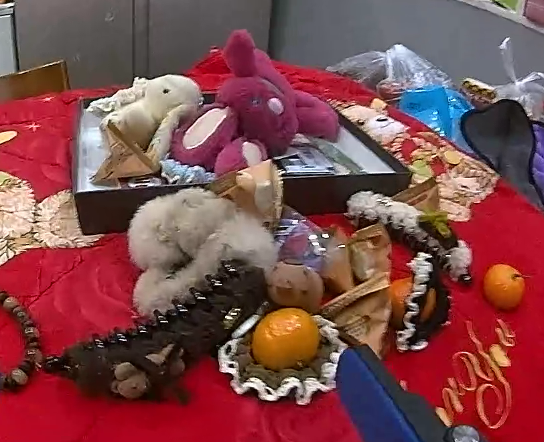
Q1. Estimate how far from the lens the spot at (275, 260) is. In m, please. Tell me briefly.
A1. In camera coordinates, the spot at (275, 260) has a depth of 0.259 meters.

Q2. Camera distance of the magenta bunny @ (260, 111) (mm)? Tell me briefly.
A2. Seen from the camera, the magenta bunny @ (260, 111) lies at a depth of 381 millimeters.

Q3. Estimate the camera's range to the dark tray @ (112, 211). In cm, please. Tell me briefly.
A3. In this image, the depth of the dark tray @ (112, 211) is roughly 28.4 centimeters.

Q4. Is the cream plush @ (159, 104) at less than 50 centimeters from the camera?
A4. yep

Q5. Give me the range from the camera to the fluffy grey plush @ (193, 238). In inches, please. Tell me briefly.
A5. From the viewpoint of this photo, the fluffy grey plush @ (193, 238) is 9.6 inches away.

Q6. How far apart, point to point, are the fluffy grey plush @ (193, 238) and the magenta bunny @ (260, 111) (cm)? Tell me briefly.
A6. distance from the fluffy grey plush @ (193, 238) to the magenta bunny @ (260, 111) is roughly 18.3 centimeters

